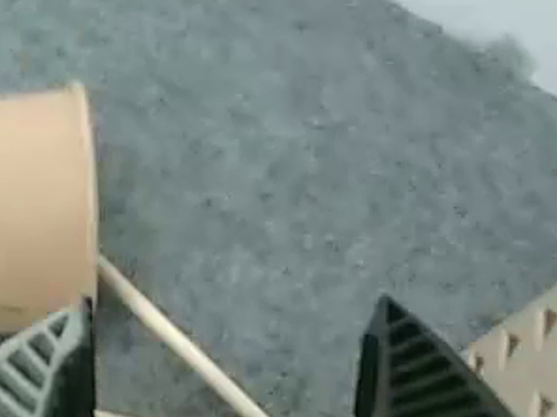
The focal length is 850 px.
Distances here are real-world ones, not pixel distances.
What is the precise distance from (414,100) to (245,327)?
0.496 feet

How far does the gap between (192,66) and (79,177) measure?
0.137 m

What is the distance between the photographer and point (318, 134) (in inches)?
13.57

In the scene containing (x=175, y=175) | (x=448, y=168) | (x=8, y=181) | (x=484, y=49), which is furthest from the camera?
(x=484, y=49)

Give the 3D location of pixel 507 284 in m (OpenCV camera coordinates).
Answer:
(0.088, 0.030, 0.342)

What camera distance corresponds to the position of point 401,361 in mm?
116

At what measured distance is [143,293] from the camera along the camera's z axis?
0.274m

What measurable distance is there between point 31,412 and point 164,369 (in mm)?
165

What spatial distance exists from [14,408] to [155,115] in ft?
0.735

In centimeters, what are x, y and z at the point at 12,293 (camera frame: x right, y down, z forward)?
(-6.6, 2.1, 20.5)

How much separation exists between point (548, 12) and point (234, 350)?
0.263m

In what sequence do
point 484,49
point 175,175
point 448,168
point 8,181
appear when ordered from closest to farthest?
point 8,181, point 175,175, point 448,168, point 484,49

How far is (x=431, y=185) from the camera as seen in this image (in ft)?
1.171

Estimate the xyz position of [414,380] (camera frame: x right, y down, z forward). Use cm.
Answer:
(1.7, 2.2, 11.1)

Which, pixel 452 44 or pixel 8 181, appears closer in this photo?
pixel 8 181

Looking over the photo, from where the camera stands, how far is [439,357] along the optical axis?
4.58 inches

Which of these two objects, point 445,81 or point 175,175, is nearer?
point 175,175

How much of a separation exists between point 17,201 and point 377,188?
0.171 metres

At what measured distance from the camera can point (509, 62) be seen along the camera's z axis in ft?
1.513

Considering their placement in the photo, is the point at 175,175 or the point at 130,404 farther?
the point at 175,175

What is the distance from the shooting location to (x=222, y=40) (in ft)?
1.156

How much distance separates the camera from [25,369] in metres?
0.109

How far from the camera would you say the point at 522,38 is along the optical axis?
45.1cm
